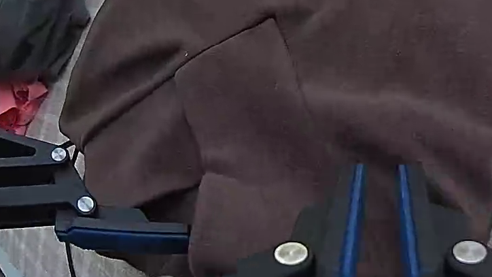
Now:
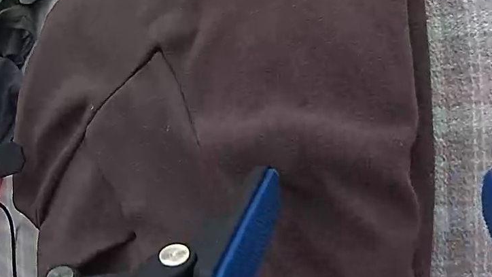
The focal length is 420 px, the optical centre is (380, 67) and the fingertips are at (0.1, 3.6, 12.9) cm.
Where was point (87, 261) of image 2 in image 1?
[153, 199]
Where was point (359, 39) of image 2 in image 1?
[475, 53]
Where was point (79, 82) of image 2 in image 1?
[174, 26]
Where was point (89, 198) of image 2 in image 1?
[166, 137]
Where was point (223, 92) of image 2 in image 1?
[338, 70]
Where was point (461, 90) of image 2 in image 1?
out of view
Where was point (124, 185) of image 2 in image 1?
[211, 134]
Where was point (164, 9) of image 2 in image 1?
out of view
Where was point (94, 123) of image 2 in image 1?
[185, 69]
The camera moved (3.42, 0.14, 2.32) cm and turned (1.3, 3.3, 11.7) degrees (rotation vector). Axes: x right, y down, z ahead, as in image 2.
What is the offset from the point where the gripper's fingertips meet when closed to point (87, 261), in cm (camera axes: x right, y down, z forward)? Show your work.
Same point in image 1: (153, 199)
Lens distortion: too large to triangulate
Depth by eye ≈ 14.7 cm
Right of the camera ≈ -13.9 cm
Down from the camera ≈ 9.2 cm
From the fingertips = (right, down, depth) - fingertips = (-13.9, 9.2, 14.7) - (0.1, 3.6, 12.9) = (-14.0, 5.6, 1.8) cm
If I closed now, would that point be between the fingertips? no
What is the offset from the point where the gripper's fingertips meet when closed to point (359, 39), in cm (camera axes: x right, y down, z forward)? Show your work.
Same point in image 1: (475, 53)
Lens distortion: small
With the camera's turn undone = (475, 53) rotated by (-1.3, -3.3, -11.7) degrees = (446, 46)
Disparity in x = 446 - 359 = 87 px
Pixels from centre = 446 - 380 = 66 px
Depth = (focal length × move right - pixels from centre × move ahead) / disparity = (420 × 3.42 - 66 × 2.32) / 87 = (1436.4 - 153.12) / 87 = 1283.28 / 87 = 14.8 cm
Right of the camera = (x - centre x) × depth / focal length = (359 - 380) × 14.8 / 420 = -0.7 cm
Down from the camera = (y - centre y) × depth / focal length = (39 - 67) × 14.8 / 420 = -1.0 cm
From the fingertips = (right, down, depth) - fingertips = (-0.7, -1.0, 14.8) - (0.1, 3.6, 12.9) = (-0.8, -4.6, 1.9) cm
If I closed now, would that point be between the fingertips? no
